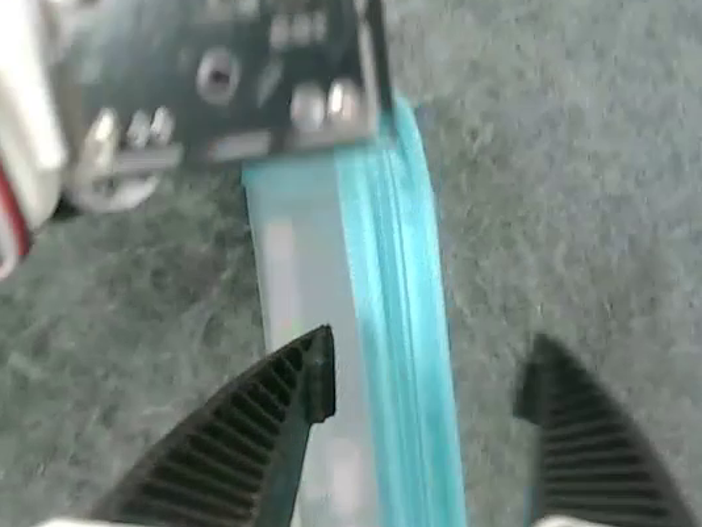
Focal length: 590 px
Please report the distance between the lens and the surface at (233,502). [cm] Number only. 8.7
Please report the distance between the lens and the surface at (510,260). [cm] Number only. 26.7
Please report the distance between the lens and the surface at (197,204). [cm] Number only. 24.4
